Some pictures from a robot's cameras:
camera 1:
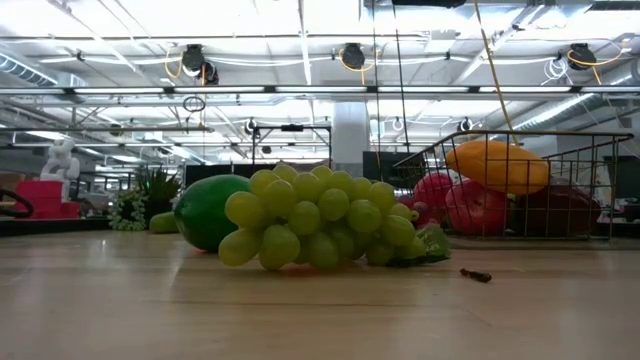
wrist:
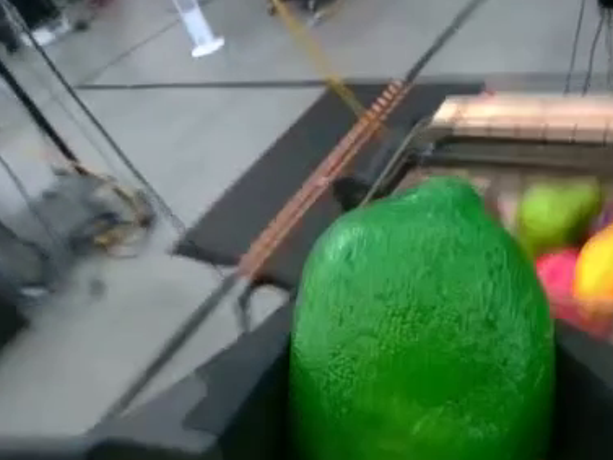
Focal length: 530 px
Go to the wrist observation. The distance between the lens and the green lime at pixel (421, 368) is 0.07 metres.
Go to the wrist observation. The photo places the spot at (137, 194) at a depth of 2.83 metres.
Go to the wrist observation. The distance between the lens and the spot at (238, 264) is 2.17 metres.
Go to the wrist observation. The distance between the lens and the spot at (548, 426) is 0.08 metres.
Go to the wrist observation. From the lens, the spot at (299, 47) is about 3.95 metres away.
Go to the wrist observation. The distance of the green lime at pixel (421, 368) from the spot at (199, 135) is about 3.37 metres.
